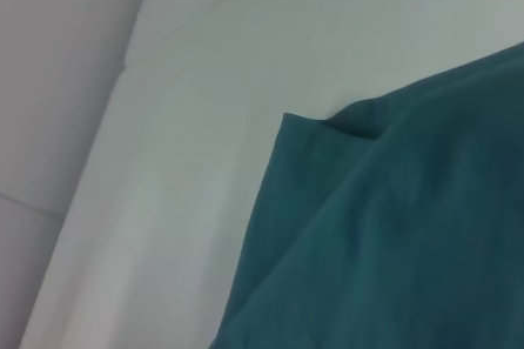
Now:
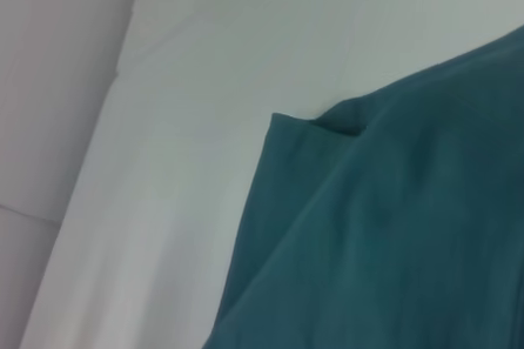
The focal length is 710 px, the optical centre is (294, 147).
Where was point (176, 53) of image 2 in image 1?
[186, 48]
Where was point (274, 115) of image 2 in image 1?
[285, 115]
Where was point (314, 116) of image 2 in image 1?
[325, 117]
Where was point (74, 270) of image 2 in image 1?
[78, 263]
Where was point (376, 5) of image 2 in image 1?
[391, 7]
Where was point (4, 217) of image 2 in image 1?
[8, 208]
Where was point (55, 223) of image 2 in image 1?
[60, 215]
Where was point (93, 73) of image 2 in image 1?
[100, 65]
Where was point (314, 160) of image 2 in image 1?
[325, 161]
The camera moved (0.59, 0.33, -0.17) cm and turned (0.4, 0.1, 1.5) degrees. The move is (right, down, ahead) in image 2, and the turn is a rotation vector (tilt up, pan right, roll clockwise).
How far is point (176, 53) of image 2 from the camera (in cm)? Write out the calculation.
Match in image 1: (186, 48)
Lens distortion: small
Without the rotation = (186, 48) rotated by (-0.4, -0.1, -1.5) degrees = (182, 56)
Shift in x = 182 - 176 = 6 px, too small to triangulate
Depth ~ 77.7 cm
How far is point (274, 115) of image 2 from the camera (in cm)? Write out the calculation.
Match in image 1: (285, 115)
Lens distortion: small
Without the rotation = (285, 115) rotated by (-0.4, -0.1, -1.5) degrees = (283, 120)
Shift in x = 283 - 274 = 9 px, too small to triangulate
Depth ~ 45.3 cm
